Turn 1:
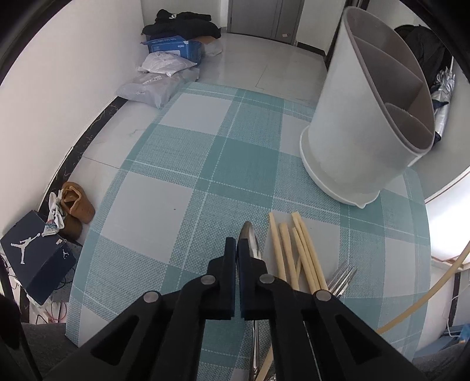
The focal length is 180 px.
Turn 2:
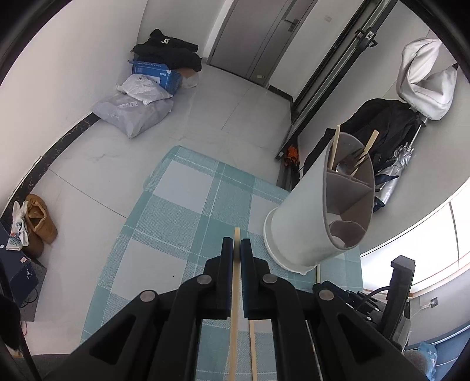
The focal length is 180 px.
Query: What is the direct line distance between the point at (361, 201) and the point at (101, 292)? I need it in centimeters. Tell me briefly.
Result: Around 34.1 centimetres, point to point.
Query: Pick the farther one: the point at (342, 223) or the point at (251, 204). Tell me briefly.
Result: The point at (251, 204) sits farther back.
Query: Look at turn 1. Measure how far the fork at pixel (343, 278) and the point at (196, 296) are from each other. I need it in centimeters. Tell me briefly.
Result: They're about 13.5 centimetres apart.
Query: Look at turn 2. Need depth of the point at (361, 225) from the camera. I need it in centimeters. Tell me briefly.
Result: Somewhere near 19.6 centimetres.
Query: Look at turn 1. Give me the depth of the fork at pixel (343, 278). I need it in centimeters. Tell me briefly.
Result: Maybe 13.3 centimetres.
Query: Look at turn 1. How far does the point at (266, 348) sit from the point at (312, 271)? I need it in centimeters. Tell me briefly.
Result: They're about 7.4 centimetres apart.
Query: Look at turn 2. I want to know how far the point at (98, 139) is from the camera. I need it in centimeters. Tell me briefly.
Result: 69.6 centimetres.
